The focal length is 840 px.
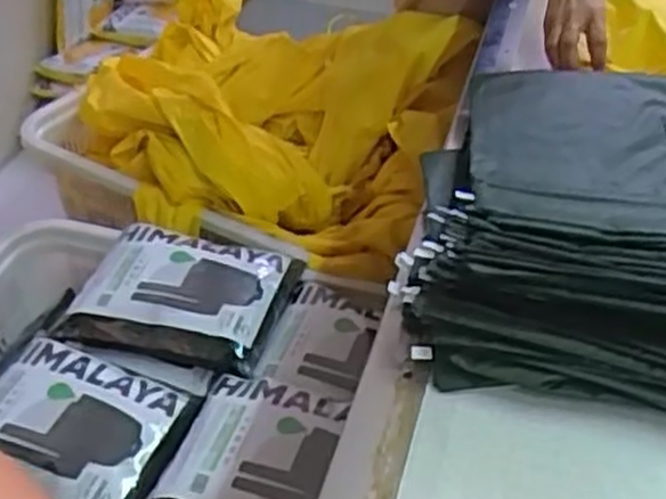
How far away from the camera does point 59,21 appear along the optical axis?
6.940 feet

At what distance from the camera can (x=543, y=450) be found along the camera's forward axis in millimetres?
597

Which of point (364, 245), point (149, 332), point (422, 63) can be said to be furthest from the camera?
point (422, 63)

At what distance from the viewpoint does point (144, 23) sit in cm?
218.2

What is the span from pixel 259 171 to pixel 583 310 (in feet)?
3.04

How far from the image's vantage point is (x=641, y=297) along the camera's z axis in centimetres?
61.4

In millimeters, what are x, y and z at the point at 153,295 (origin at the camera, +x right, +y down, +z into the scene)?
(-253, 65, 1202)

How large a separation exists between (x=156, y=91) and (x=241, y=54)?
0.33m

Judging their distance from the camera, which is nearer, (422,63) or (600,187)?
(600,187)

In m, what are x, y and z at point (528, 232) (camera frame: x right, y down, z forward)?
(0.159, -0.013, 0.675)

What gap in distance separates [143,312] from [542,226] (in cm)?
68.4

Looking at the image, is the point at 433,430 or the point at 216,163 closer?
the point at 433,430

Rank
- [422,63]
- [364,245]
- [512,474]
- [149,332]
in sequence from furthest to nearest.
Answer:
[422,63] → [364,245] → [149,332] → [512,474]

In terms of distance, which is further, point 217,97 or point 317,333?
point 217,97

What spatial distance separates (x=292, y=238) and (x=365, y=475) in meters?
0.84

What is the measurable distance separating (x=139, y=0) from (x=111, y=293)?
4.488ft

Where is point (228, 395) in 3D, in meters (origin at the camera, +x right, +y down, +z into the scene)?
(-0.137, 0.194, 1.118)

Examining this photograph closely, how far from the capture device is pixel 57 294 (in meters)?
1.41

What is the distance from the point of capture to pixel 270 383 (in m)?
1.14

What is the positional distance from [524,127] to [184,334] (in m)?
0.57

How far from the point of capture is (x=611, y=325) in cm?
61.4

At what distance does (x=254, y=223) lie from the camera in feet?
4.62

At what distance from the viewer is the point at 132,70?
160.8cm
